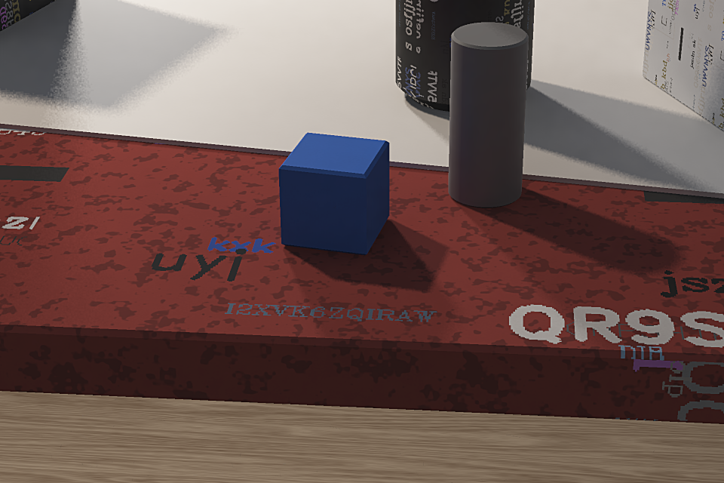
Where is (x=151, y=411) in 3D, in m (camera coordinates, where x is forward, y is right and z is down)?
(1.780, -0.250, 0.202)

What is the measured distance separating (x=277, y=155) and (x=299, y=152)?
0.082 meters

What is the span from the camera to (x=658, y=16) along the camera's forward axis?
69.6 centimetres

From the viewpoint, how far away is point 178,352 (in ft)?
1.703

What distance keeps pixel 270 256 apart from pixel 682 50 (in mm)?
233

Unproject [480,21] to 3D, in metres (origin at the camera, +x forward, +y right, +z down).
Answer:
(0.657, 0.052, -0.096)

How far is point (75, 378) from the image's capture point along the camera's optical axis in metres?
0.528

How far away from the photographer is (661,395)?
0.509 m

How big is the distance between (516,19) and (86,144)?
0.198m

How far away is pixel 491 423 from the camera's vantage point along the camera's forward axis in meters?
1.752

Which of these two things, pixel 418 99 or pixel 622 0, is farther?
pixel 622 0

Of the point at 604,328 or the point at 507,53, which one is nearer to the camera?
the point at 604,328

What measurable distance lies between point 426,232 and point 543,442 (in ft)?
3.850

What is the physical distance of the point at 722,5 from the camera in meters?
0.645

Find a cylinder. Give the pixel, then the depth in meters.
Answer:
(487, 114), 0.581 meters

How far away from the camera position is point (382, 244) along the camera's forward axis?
22.60 inches

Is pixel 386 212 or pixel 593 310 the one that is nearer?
pixel 593 310

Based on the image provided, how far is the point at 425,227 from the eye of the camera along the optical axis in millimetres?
586
